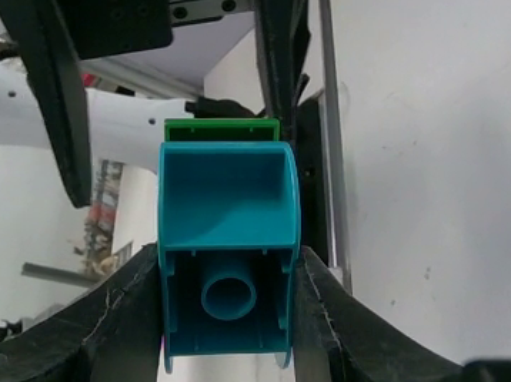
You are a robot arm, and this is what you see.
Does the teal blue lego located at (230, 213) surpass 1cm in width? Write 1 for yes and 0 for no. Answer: 1
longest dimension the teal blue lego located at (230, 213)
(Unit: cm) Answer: 5.3cm.
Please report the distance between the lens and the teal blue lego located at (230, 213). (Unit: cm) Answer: 13.5cm.
